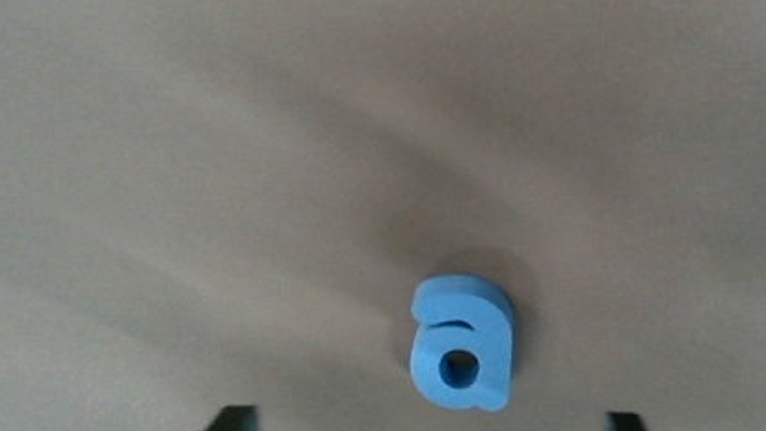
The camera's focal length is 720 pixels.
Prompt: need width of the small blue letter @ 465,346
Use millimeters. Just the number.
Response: 23

